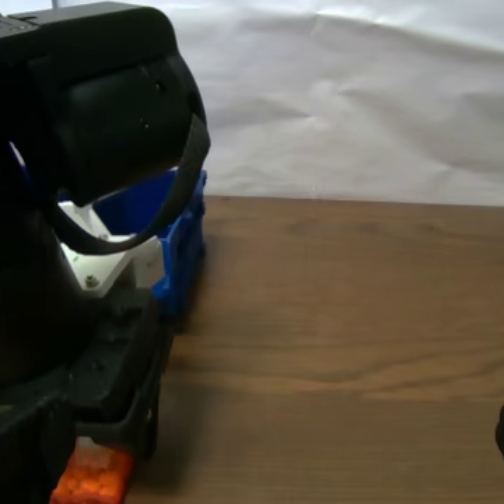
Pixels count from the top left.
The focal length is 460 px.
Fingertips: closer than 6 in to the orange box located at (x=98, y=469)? no
